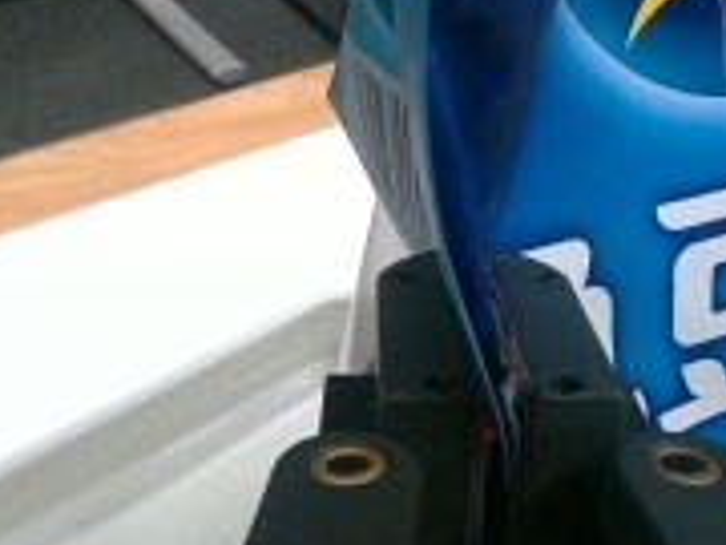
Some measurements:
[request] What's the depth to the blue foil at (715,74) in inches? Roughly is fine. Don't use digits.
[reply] four inches
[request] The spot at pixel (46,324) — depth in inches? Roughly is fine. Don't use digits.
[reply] fifteen inches
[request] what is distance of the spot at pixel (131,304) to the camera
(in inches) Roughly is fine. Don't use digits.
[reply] sixteen inches
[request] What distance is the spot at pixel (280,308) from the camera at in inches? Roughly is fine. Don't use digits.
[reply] sixteen inches
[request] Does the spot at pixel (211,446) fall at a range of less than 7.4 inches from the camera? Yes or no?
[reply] no
